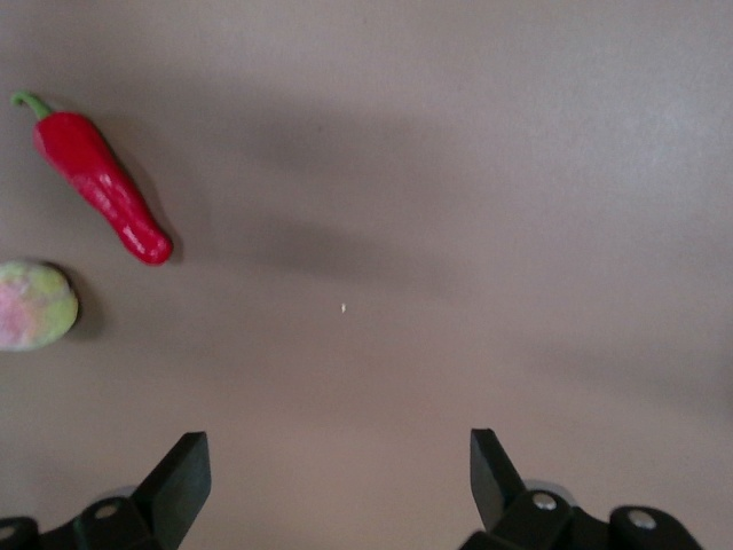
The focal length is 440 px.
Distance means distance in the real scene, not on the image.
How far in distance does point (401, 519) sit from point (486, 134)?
0.358 meters

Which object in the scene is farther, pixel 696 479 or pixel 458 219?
pixel 696 479

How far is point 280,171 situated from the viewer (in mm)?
340

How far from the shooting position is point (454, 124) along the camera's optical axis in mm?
305

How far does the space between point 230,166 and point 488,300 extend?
226mm

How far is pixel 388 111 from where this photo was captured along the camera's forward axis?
12.23 inches

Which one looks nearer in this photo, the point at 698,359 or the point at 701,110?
the point at 701,110

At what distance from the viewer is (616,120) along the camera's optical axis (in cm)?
28.5

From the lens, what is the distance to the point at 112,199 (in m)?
0.341

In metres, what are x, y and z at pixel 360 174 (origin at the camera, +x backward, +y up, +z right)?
(-0.329, 0.076, -0.007)

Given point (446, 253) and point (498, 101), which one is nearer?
point (498, 101)

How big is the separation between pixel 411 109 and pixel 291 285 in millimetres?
167

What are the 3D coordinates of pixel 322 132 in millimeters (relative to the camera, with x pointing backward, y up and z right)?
(-324, 106, -34)

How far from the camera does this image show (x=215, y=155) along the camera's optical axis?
1.133 feet

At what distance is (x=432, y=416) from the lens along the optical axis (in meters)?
0.383

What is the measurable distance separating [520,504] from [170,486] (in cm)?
9.1

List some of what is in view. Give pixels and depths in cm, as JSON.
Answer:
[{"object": "chili", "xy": [102, 185], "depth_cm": 33.7}, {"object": "peach", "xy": [33, 304], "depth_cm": 36.8}]

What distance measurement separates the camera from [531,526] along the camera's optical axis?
95 millimetres
